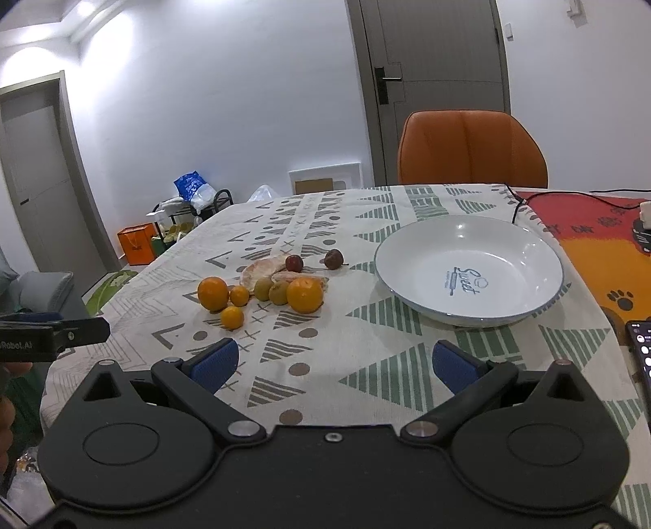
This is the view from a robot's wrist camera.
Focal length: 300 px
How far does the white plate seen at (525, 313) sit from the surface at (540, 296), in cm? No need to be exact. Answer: 5
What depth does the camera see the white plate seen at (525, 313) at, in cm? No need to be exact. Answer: 21
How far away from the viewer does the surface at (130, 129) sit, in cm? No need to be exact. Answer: 187
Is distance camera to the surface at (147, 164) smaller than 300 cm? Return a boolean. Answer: true
